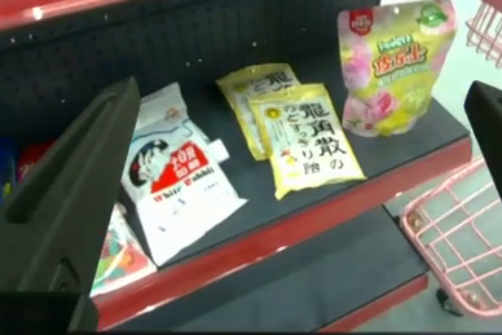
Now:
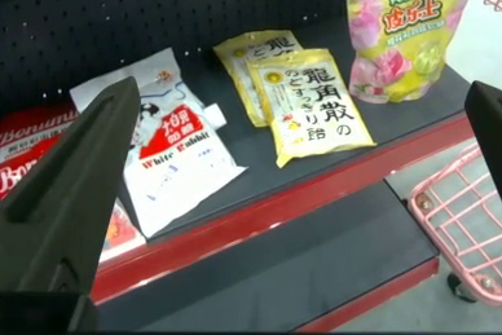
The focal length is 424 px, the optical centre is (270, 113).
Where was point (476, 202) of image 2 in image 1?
[464, 220]
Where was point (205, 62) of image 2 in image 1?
[208, 94]
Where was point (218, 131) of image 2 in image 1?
[221, 165]
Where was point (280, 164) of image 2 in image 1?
[278, 197]
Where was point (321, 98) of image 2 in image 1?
[316, 134]
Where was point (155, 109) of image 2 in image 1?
[164, 145]
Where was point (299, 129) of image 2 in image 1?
[296, 164]
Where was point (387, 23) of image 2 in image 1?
[377, 68]
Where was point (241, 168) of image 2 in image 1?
[243, 201]
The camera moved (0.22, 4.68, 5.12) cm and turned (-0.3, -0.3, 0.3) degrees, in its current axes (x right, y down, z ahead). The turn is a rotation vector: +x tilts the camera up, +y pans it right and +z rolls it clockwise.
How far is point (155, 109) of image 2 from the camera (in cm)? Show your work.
Match in image 1: (164, 145)
Lens distortion: small
Corrected for the turn = (164, 145) rotated by (0.3, 0.3, -0.3) degrees = (167, 143)
Shift in y = 143 - 109 = 34 px
Pixels from centre = 143 - 113 = 30 px
Depth = (focal length * move down - pixels from centre * move ahead) / shift = (424 * 4.68 - 30 * 5.12) / 34 = (1984.32 - 153.6) / 34 = 1830.72 / 34 = 53.8 cm
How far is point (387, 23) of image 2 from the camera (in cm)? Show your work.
Match in image 1: (377, 68)
Lens distortion: small
Corrected for the turn = (377, 68) rotated by (0.3, 0.3, -0.3) degrees = (379, 65)
Shift in y = 65 - 23 = 42 px
Pixels from centre = 65 - 113 = -48 px
Depth = (focal length * move down - pixels from centre * move ahead) / shift = (424 * 4.68 - (-48) * 5.12) / 42 = (1984.32 - (-245.76)) / 42 = 2230.08 / 42 = 53.1 cm
